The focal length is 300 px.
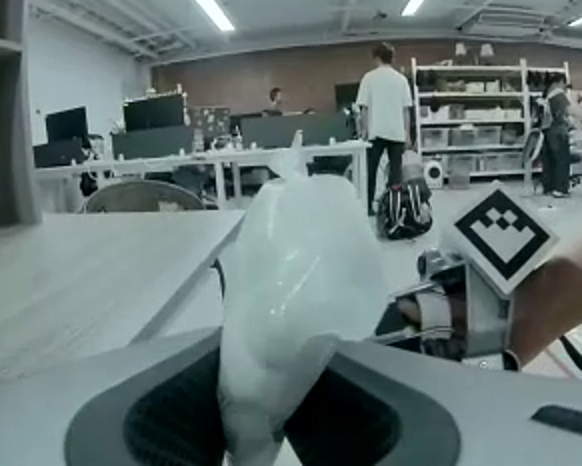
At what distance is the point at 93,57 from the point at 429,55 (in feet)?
16.56

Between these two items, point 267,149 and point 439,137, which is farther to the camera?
point 439,137

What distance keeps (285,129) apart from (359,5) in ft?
9.72

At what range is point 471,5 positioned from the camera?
336.0 centimetres

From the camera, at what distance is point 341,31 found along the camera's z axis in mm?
3985

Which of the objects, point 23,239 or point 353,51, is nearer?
point 23,239

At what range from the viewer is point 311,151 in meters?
2.15

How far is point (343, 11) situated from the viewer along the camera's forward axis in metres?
3.53

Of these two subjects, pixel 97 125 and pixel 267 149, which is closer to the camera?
pixel 267 149

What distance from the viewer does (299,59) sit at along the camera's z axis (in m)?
4.13

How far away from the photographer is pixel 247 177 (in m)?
4.77

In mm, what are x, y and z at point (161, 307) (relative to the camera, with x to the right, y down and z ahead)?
(-79, 47, 178)

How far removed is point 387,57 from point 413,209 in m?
1.52

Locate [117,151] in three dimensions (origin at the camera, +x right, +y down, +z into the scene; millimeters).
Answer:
(-1496, -673, 2297)

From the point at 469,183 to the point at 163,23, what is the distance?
5187 mm

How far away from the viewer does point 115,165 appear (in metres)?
2.29

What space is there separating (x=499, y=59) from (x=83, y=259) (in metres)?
5.98

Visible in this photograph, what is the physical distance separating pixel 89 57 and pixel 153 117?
2.29 metres

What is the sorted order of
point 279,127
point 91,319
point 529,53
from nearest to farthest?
1. point 91,319
2. point 279,127
3. point 529,53

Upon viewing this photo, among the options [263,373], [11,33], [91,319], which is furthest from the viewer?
[11,33]

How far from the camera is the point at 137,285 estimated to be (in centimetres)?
20.5

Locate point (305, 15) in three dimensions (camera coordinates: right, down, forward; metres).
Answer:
(0.252, -3.137, 3.710)

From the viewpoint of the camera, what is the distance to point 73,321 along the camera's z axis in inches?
6.23
